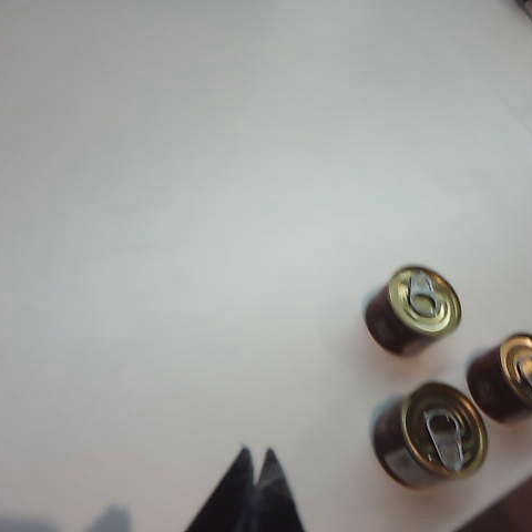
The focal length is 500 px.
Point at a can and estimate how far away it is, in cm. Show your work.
Location: (430, 438)
Opposite edges: (383, 468), (476, 410)
Apparent size = √((476 - 383)² + (468 - 410)²) = 110 px
Physical size ≈ 6.3 cm
Distance from the camera = focal length × physical size / apparent size = 500 × 6.3 / 110 = 28.6 cm
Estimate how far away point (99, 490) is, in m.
0.238
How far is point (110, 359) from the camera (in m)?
0.273
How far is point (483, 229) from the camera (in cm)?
44.8
